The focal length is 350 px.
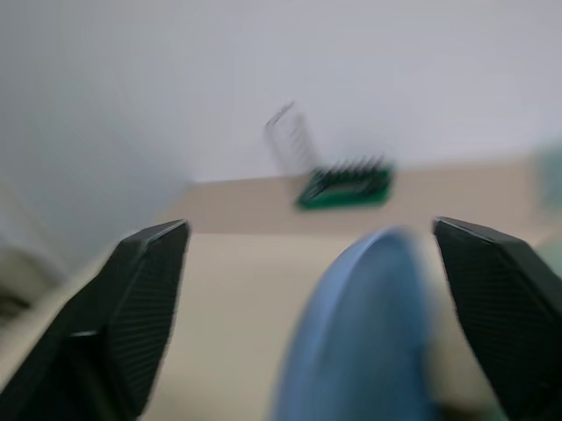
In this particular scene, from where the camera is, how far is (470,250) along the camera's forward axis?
0.08 metres

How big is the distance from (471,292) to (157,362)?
0.07 metres

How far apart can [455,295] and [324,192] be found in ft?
1.58

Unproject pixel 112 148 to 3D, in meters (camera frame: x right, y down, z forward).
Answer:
(-0.431, -0.162, 0.909)

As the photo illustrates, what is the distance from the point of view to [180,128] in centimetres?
78.3

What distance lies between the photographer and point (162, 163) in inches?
34.14

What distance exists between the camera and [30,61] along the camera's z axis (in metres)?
0.85

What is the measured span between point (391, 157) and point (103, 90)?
0.67 meters

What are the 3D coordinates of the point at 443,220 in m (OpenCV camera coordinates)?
(0.046, 0.003, 0.097)

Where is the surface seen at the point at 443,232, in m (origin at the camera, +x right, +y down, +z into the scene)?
(0.046, 0.006, 0.096)

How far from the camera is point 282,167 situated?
28.38 inches

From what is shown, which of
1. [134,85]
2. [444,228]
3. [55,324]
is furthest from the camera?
[134,85]

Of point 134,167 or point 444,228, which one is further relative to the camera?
point 134,167

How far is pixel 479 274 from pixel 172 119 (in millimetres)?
786

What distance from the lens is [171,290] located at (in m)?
0.08

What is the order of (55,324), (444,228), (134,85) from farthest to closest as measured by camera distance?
(134,85)
(444,228)
(55,324)

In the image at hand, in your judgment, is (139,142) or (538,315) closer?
(538,315)

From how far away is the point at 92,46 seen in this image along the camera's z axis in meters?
0.76

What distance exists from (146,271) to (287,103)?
1.951 ft

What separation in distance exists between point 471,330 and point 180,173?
0.84 metres

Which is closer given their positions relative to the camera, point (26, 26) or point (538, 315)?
point (538, 315)

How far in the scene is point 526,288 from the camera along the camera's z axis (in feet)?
0.20

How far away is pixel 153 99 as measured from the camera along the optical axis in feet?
2.54
